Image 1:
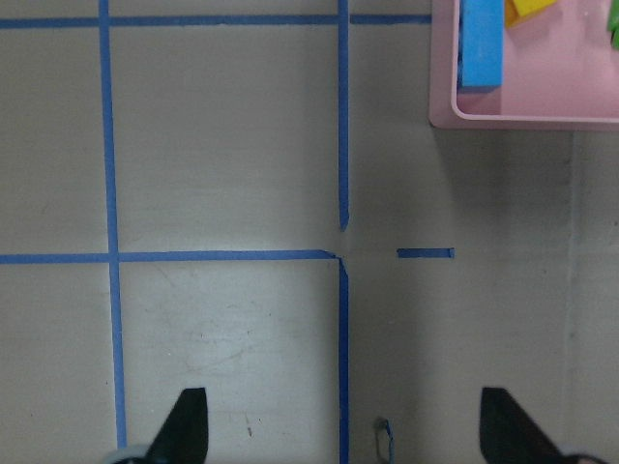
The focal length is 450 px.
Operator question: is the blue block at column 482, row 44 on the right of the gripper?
Yes.
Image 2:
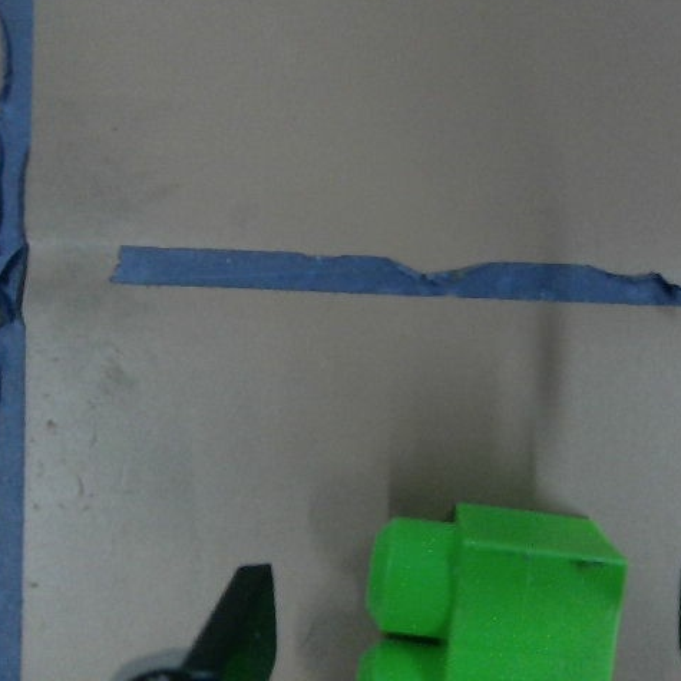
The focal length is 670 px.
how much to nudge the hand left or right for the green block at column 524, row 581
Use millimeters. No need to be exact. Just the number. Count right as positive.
+11
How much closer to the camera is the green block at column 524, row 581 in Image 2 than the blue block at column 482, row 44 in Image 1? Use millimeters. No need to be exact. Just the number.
271
